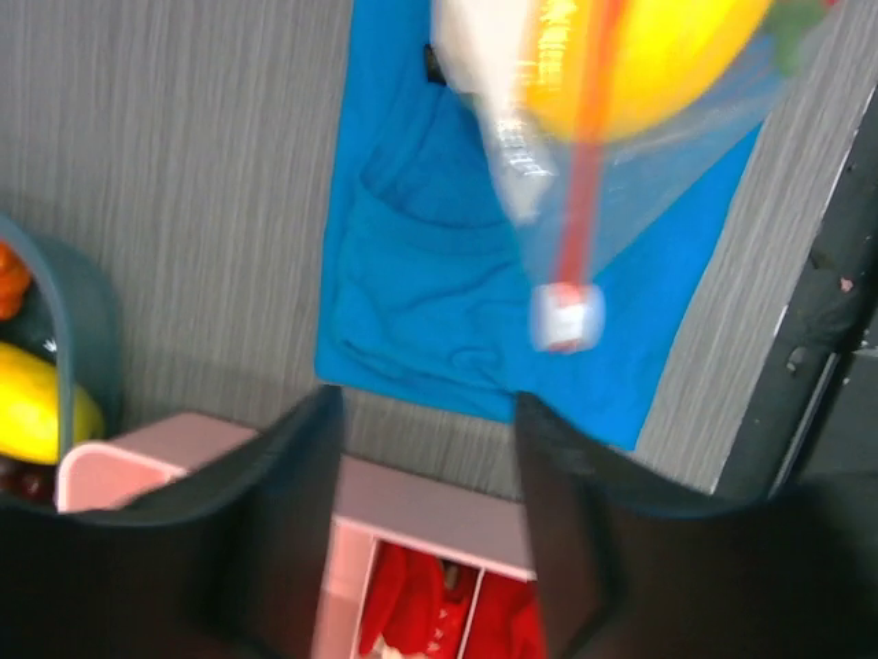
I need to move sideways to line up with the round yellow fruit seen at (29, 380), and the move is 24.8 centimetres left.
